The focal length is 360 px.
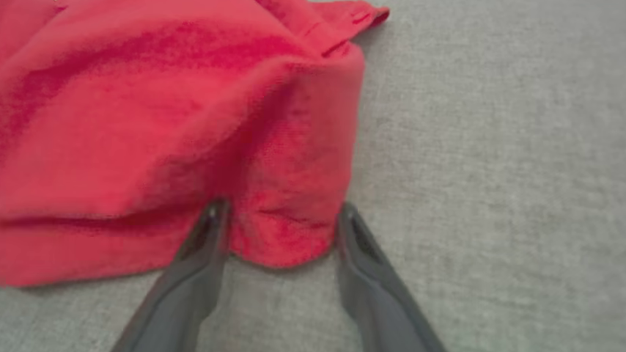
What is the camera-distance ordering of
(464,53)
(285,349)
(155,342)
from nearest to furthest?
(155,342)
(285,349)
(464,53)

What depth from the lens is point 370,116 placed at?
0.451ft

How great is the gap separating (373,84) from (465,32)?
0.197 feet

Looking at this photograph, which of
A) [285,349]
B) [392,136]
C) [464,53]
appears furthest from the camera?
[464,53]

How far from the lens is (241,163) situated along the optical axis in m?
0.097

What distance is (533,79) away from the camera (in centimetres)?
14.4

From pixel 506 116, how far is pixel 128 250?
132mm

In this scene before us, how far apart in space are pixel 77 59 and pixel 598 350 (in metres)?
0.164

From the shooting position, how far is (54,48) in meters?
0.111

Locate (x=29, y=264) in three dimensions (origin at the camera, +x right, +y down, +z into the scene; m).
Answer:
(-0.084, 0.026, 0.097)

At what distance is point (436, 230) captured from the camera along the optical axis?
10.2cm

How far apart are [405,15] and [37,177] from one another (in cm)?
18.1

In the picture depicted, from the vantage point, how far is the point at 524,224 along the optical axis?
101 mm

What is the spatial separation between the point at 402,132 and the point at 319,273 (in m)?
0.061

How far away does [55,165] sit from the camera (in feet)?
0.340

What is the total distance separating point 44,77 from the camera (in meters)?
0.112

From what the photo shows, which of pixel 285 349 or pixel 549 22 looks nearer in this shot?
pixel 285 349

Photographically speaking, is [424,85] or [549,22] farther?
[549,22]

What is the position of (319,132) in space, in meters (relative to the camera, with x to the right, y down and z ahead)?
(0.002, -0.011, 0.093)

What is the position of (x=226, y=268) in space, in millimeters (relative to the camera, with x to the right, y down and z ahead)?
(-25, 26, 100)

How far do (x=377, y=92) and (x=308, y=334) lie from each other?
0.324ft

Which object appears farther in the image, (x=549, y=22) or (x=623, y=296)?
(x=549, y=22)

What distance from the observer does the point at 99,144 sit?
105mm
